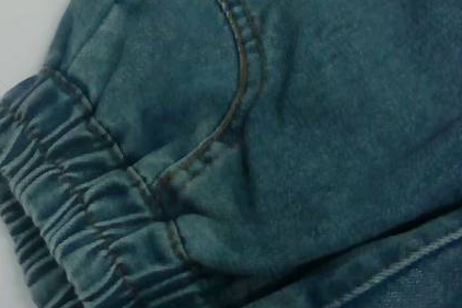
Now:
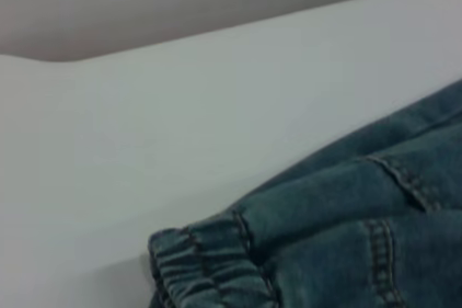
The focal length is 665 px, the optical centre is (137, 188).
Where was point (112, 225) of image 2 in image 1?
out of view
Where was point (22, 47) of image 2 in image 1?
out of view
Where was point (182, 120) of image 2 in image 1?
out of view
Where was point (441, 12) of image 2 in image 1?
out of view
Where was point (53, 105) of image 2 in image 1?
out of view
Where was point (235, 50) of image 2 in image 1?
out of view
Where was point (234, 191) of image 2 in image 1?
out of view
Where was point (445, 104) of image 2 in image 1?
out of view
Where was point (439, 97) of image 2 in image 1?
out of view
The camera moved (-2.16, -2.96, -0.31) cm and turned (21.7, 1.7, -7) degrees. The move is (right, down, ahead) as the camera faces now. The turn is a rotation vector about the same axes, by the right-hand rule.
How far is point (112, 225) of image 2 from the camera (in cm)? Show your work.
In image 1: out of view, so can't triangulate
Estimated depth ≈ 33.3 cm
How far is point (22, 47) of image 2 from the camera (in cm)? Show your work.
In image 1: out of view, so can't triangulate
Estimated depth ≈ 42.2 cm
